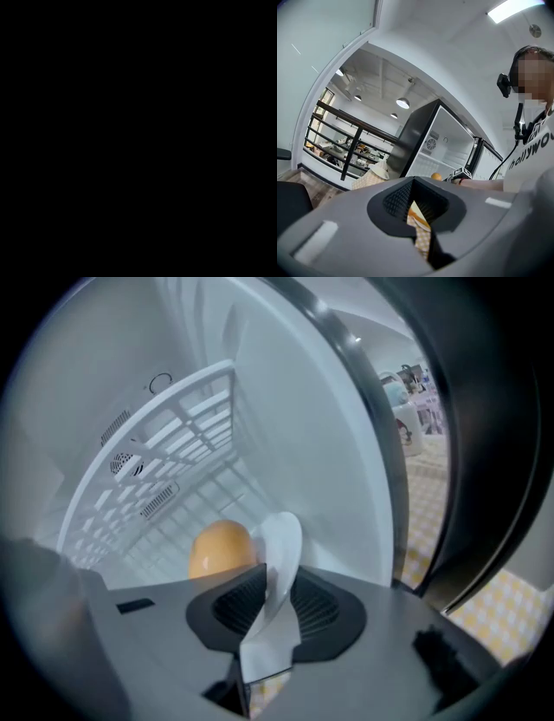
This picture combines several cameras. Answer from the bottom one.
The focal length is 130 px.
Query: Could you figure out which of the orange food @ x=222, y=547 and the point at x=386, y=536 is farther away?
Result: The orange food @ x=222, y=547.
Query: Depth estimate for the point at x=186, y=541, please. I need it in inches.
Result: 8.3 inches.
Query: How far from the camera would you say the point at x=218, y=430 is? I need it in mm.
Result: 120 millimetres.
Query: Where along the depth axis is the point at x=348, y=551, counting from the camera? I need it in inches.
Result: 3.3 inches.
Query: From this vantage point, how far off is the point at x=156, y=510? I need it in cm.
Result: 17.9 centimetres.
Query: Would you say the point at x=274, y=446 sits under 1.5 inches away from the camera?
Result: No.
